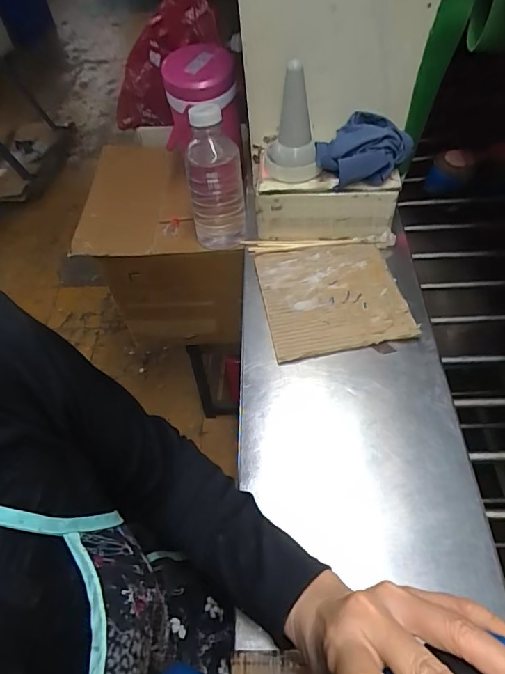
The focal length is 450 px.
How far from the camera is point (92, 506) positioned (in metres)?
0.253

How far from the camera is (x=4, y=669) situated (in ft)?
0.606

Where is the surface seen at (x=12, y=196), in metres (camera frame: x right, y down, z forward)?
(-1.103, -0.645, 2.057)

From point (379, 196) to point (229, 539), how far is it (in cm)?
47.4

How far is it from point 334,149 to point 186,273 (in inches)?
14.19

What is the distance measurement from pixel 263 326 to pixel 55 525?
1.255 ft

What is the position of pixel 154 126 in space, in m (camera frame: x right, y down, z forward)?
(-0.211, -0.455, 0.965)

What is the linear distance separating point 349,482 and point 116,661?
29.2cm

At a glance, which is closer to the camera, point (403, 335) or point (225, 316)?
point (403, 335)

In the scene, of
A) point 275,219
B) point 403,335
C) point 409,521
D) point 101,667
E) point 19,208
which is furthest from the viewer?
point 19,208

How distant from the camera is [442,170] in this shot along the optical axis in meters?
0.744

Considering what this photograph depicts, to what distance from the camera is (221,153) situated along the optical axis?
68.0 centimetres

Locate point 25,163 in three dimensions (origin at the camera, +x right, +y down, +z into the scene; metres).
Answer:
(-1.177, -0.896, 2.316)

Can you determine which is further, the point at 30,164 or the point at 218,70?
the point at 30,164

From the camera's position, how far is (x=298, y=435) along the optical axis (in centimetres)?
48.3

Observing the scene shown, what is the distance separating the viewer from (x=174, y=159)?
96.3cm

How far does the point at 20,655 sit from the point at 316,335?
0.427 metres

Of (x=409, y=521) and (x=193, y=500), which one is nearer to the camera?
(x=193, y=500)

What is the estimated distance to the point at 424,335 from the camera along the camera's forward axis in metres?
0.547

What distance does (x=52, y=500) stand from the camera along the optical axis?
8.86 inches

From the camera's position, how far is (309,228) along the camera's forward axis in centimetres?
64.7

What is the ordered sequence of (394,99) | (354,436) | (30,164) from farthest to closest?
(30,164)
(394,99)
(354,436)

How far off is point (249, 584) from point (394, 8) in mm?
749
